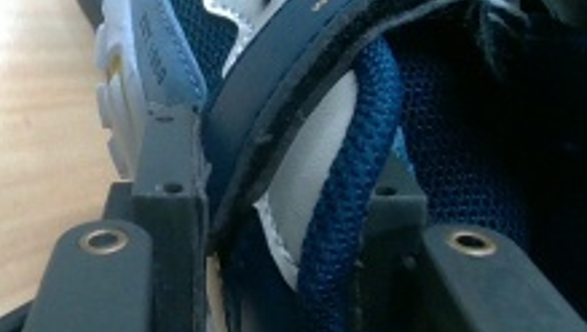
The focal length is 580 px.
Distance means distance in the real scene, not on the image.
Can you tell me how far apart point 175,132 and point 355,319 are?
0.043 m

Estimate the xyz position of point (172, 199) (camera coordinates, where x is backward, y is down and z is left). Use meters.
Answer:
(-0.081, 0.005, 0.017)

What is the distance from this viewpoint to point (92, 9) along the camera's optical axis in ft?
1.087

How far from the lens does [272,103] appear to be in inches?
3.51

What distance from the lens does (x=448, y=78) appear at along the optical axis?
156 millimetres

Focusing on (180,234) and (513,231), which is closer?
(180,234)

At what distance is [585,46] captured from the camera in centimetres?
12.5

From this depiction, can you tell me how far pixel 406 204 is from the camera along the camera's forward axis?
8.8 centimetres

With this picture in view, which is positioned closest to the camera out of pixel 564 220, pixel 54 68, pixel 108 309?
pixel 108 309

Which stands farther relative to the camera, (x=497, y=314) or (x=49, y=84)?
(x=49, y=84)

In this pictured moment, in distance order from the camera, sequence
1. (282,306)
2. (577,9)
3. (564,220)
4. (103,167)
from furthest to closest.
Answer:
(103,167) → (564,220) → (577,9) → (282,306)

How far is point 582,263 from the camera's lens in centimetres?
13.7

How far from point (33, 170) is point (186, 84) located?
0.149 meters

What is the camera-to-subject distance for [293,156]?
9.3 centimetres

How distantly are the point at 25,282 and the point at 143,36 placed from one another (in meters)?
0.117

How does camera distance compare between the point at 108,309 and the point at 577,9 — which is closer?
the point at 108,309

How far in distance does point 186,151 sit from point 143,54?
65mm

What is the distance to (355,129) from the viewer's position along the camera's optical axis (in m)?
0.089

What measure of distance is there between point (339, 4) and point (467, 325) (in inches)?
1.96

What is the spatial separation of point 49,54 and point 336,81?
0.250m

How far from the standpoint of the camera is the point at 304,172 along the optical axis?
0.092 metres

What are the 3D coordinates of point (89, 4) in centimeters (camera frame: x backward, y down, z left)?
(-33.2, -9.7, 12.1)

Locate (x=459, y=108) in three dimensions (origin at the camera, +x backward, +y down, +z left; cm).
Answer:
(-15.8, -1.5, -4.2)
